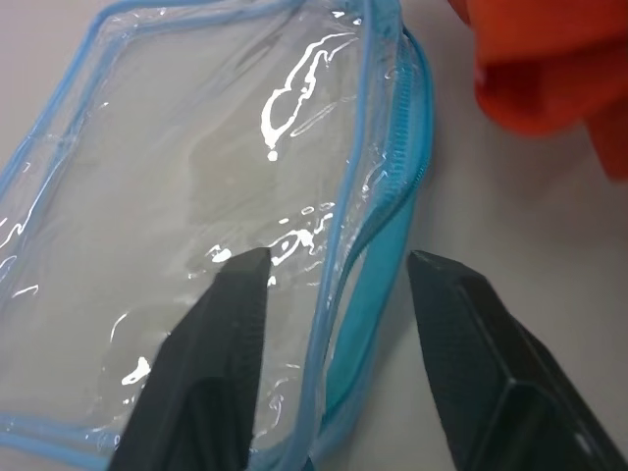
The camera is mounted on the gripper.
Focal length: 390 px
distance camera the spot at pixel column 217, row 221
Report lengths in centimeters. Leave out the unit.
16.1
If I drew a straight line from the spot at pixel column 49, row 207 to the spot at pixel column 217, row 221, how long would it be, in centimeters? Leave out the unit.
10.6
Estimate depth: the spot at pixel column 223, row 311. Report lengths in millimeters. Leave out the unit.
69
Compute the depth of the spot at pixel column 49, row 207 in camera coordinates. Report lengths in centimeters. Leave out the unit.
20.1
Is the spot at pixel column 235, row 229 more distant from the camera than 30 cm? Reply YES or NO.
NO
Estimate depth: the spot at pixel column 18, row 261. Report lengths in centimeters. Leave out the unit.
19.1
